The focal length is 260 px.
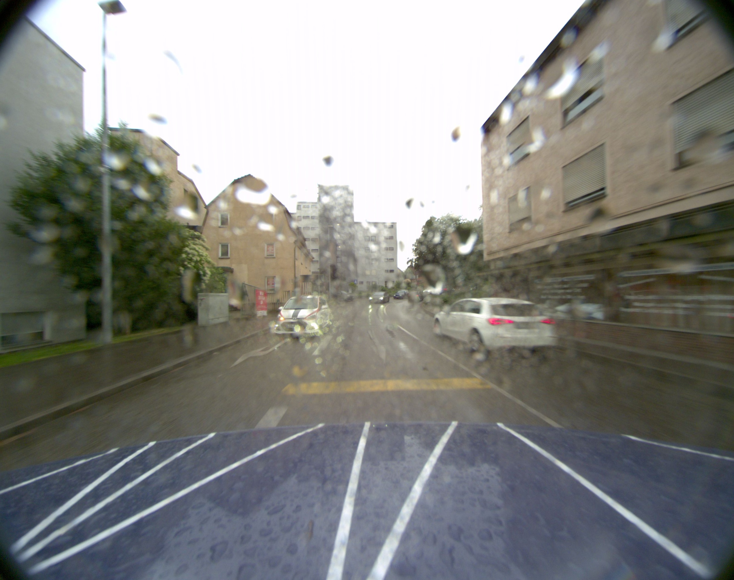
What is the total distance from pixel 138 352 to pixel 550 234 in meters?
13.2

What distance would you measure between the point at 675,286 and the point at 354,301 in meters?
33.4

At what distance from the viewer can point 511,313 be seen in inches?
214

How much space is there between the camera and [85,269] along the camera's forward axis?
27.6 feet

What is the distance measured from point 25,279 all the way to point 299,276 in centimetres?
1753

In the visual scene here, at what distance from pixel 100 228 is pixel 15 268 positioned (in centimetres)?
434

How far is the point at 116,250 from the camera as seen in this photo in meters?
8.72

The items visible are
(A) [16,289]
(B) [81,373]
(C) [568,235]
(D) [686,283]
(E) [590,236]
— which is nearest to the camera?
(B) [81,373]

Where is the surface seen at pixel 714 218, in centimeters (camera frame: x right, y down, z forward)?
(668, -143, 498)

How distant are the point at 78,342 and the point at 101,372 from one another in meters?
7.77

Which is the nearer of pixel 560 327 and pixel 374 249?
pixel 560 327

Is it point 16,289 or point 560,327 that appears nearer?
point 560,327

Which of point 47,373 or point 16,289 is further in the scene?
point 16,289

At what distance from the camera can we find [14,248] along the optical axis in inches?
333

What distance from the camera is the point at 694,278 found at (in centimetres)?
588

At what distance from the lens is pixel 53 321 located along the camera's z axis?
9586 mm

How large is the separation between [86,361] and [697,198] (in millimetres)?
14043

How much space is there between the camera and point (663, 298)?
6.47m

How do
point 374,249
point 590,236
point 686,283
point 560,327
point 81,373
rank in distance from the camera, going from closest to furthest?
point 560,327
point 81,373
point 686,283
point 590,236
point 374,249

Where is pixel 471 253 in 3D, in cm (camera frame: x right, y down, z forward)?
(1107, -425, 2767)

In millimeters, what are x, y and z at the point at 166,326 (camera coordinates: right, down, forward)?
(-9689, 1587, 12369)

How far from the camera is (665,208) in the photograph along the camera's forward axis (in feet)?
18.0

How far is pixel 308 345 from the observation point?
8.49 m
